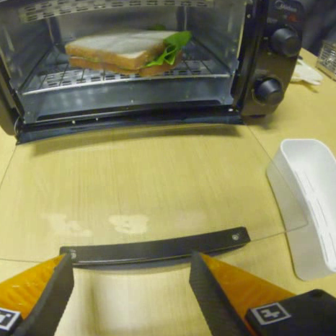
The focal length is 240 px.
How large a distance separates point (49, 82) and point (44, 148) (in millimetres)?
99

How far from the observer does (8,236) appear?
6.72 inches

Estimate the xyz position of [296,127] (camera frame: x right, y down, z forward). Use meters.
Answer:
(0.185, -0.064, 0.296)

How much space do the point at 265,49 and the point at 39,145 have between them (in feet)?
0.928

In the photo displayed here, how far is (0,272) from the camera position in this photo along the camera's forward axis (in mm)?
145

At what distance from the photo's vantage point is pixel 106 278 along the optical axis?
0.507ft

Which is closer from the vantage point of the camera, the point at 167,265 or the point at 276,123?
the point at 167,265

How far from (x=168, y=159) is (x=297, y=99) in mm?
285

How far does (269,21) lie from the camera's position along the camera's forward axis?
0.546 feet

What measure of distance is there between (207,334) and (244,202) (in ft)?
0.438

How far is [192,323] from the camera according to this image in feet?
0.436

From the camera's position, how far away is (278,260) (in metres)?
0.170

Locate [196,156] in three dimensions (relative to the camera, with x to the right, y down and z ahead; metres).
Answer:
(0.031, -0.014, 0.250)

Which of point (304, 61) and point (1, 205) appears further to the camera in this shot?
point (304, 61)

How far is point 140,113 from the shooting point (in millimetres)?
246

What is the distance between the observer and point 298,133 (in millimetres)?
285

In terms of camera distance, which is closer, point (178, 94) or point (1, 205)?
point (1, 205)
